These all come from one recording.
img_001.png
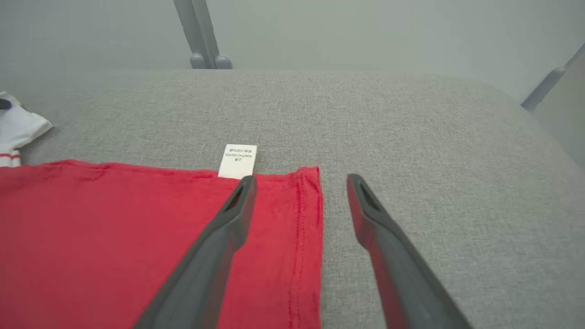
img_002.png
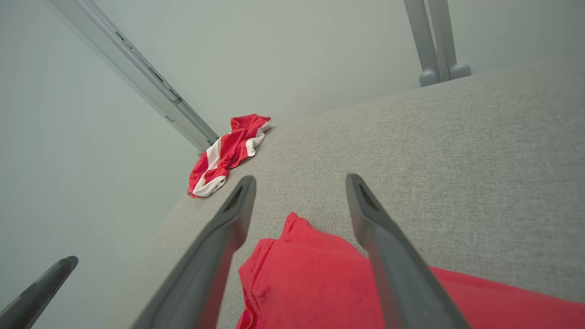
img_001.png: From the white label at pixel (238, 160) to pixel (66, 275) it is 135 mm.
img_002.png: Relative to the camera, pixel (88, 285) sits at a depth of 790 mm.
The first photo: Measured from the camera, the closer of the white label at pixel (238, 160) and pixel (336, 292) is pixel (336, 292).
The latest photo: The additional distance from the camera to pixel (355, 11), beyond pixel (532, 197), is 384 mm.
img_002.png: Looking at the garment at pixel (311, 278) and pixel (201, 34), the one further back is pixel (201, 34).
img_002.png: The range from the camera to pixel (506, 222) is 149 mm.
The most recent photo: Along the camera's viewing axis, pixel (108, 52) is 872 mm out.
